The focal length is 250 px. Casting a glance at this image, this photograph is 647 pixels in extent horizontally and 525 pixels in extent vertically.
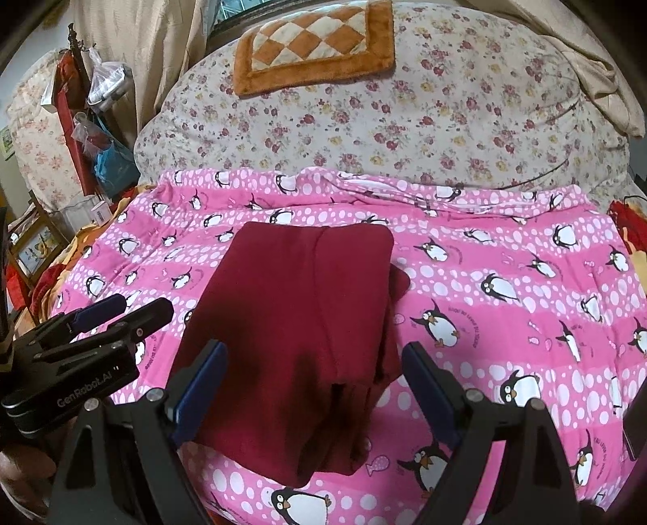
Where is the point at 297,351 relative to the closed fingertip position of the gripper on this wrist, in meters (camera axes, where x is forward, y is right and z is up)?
(0.047, -0.012, -0.019)

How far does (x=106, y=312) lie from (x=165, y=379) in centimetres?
13.5

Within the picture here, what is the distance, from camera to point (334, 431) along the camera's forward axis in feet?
0.499

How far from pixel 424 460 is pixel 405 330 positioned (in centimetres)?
13.0

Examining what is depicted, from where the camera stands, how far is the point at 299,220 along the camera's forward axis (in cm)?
48.2

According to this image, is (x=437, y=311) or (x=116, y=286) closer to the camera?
(x=437, y=311)

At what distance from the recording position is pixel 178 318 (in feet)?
1.007

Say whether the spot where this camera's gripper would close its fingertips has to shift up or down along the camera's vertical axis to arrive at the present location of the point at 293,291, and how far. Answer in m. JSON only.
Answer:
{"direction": "up", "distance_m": 0.022}

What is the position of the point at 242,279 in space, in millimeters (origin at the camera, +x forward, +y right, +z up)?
(244, -71, -4)

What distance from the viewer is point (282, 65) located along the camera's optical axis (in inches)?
16.44

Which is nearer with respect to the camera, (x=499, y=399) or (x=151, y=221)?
(x=499, y=399)

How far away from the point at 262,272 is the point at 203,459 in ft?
0.671

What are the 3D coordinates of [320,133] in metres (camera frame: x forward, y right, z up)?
(0.474, 0.018, 0.308)

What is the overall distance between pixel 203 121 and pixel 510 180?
2.573 ft

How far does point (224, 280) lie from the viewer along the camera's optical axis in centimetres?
25.1

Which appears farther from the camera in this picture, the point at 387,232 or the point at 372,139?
the point at 372,139

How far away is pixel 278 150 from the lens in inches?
19.95

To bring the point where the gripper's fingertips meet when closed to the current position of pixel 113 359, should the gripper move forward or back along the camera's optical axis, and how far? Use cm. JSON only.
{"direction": "back", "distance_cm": 4.6}

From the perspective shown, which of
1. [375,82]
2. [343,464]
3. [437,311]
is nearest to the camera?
[343,464]

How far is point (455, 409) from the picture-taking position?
0.062 meters

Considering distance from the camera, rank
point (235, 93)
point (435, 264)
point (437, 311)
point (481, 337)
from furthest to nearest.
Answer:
1. point (235, 93)
2. point (435, 264)
3. point (437, 311)
4. point (481, 337)

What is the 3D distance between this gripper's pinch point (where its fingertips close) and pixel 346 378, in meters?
0.048

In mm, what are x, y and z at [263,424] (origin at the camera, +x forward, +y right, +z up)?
(141, -32, -98)

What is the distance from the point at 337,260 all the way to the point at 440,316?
0.420ft

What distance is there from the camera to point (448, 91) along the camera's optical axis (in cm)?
34.6

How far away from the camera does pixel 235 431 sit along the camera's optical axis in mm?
139

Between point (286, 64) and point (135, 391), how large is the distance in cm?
68.3
